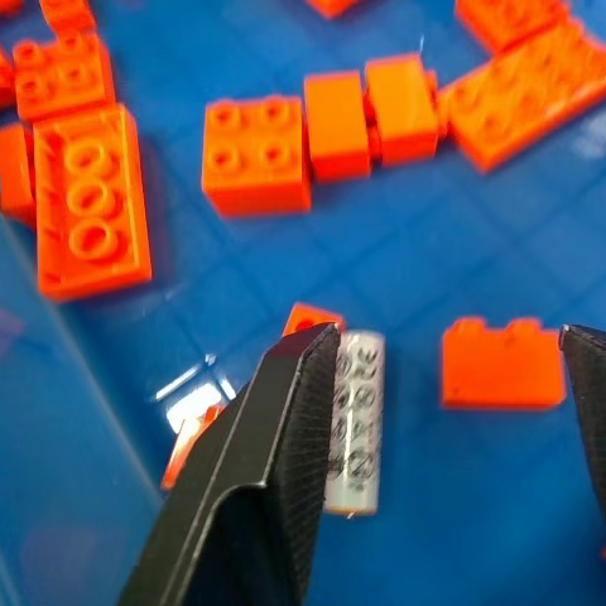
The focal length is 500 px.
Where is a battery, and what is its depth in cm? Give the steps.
Pixel: (352, 479)
Opposite edges: (350, 517), (362, 331)
Apparent size = √((362 - 350)² + (517 - 331)²) = 186 px
Real size ≈ 4.6 cm
Depth = focal length · real size / apparent size = 500 · 4.6 / 186 = 12.4 cm
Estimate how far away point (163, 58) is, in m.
0.185
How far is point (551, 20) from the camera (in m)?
0.181
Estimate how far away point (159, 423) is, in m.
0.134
